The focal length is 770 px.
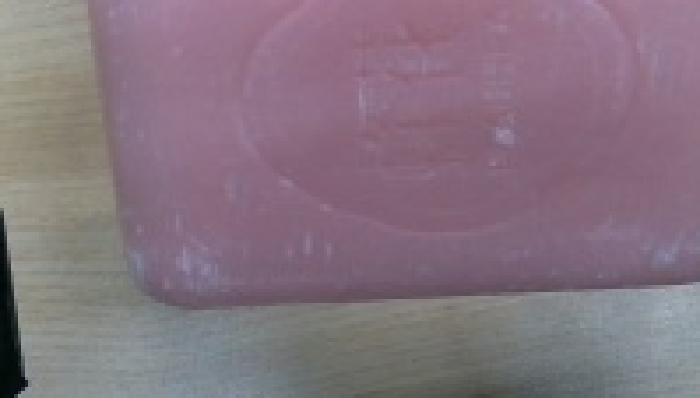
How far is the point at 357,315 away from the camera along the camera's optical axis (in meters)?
0.122

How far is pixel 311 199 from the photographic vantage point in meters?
0.087

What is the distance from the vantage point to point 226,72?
0.083 metres

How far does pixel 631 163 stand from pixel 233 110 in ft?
0.145

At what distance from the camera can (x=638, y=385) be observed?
0.409 ft

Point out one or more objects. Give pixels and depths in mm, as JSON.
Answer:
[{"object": "pink soap", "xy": [437, 54], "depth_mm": 83}]

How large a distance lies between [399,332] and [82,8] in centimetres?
6.9

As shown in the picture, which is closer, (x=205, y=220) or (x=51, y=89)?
(x=205, y=220)

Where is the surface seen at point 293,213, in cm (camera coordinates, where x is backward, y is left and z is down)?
(-8.7, 0.7, 0.2)

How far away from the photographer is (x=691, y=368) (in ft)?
0.406

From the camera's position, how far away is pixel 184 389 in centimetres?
12.5

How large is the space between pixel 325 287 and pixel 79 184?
0.049m

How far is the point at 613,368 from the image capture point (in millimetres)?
124

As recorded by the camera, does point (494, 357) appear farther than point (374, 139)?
Yes

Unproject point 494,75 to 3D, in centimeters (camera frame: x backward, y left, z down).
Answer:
(-8.3, -1.5, -1.3)

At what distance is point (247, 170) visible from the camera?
86 millimetres

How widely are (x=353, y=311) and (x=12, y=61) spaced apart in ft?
0.211
